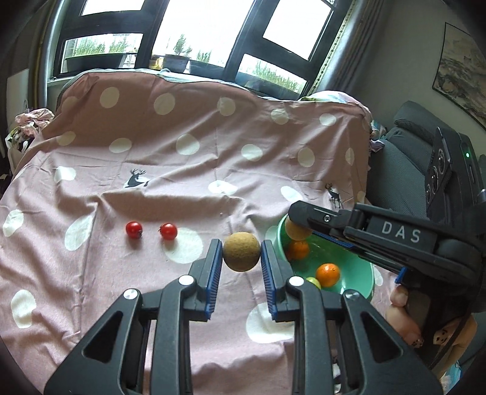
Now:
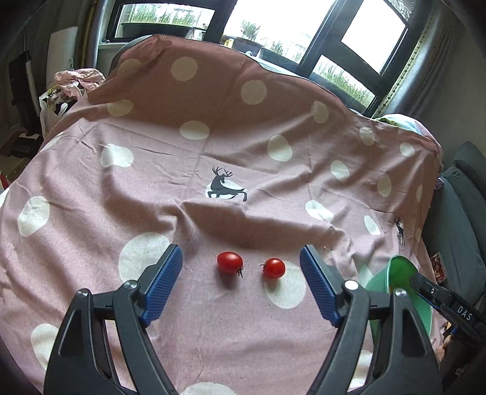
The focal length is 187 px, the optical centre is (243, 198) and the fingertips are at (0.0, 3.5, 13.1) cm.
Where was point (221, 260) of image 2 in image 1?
[127, 229]
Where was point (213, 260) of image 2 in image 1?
[124, 230]
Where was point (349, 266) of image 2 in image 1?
[244, 225]
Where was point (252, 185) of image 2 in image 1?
[160, 177]
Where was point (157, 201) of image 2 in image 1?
[86, 195]
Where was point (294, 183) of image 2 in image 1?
[199, 169]
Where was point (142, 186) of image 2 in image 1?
[80, 190]
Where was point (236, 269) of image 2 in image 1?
[136, 232]
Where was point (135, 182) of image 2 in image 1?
[76, 188]
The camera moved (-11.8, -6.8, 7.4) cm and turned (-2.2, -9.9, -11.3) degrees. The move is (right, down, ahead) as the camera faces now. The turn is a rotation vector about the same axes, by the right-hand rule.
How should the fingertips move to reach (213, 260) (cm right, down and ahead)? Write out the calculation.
Match in image 1: (124, 230)
Lens distortion: noticeable, but triangulation still works here
With the camera's turn undone = (124, 230) rotated by (2.2, 9.9, 11.3) degrees = (163, 201)
Parallax in y = 201 - 260 = -59 px
Pixels from centre = 201 - 198 = 3 px
Depth = (focal length × move down - pixels from centre × move ahead) / parallax = (187 × (-6.8) - 3 × 7.4) / (-59) = (-1271.6 - 22.2) / (-59) = -1293.8 / (-59) = 21.9 cm
Right of the camera ≈ -3.7 cm
Down from the camera ≈ 7.5 cm
Offset = (right, down, depth) - fingertips = (-3.7, 7.5, 21.9) - (0.0, 3.5, 13.1) = (-3.7, 4.0, 8.8) cm
Between the fingers? no
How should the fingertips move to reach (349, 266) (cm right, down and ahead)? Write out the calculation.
Match in image 1: (244, 225)
Lens distortion: too large to triangulate
Depth by eye ≈ 24.6 cm
Right of the camera ≈ 16.7 cm
Down from the camera ≈ 10.7 cm
Offset = (right, down, depth) - fingertips = (16.7, 10.7, 24.6) - (0.0, 3.5, 13.1) = (16.7, 7.2, 11.5) cm
Between the fingers? no
